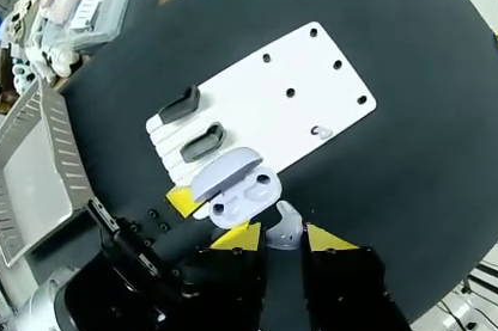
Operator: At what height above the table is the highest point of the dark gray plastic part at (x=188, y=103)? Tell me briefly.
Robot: It reaches 4.0 centimeters.
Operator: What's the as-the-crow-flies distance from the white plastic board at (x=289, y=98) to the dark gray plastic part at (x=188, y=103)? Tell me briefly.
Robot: Roughly 13.3 centimeters in a straight line.
